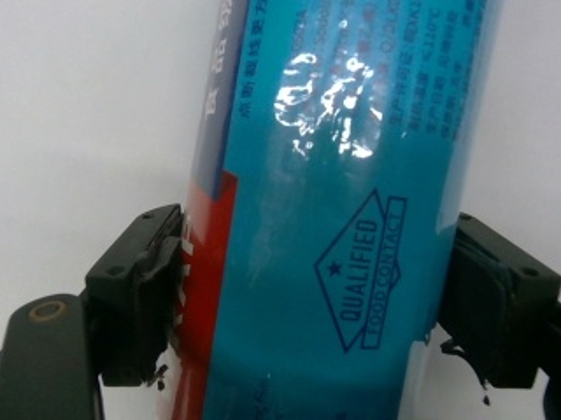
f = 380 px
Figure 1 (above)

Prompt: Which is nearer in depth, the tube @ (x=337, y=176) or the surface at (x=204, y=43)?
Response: The tube @ (x=337, y=176)

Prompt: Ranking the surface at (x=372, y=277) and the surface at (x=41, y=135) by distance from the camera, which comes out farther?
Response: The surface at (x=41, y=135)

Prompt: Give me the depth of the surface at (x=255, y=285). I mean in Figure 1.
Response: 0.063 metres

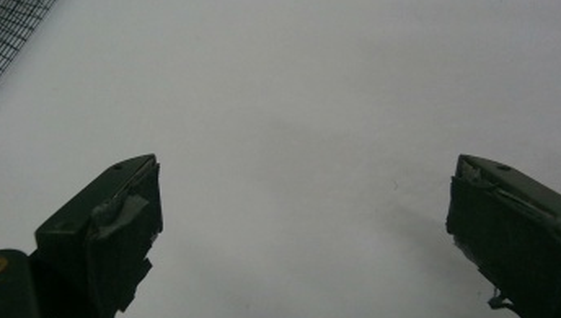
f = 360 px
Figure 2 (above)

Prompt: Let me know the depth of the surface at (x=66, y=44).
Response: 0.311 metres

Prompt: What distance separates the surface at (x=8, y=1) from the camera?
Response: 0.406 metres

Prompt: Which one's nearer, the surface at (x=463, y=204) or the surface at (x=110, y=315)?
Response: The surface at (x=110, y=315)

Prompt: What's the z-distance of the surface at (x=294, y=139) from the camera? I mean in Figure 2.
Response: 0.175 metres

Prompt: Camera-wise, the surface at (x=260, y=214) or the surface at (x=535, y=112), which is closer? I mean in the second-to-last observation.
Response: The surface at (x=260, y=214)

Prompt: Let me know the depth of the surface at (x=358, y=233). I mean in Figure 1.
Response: 0.062 metres

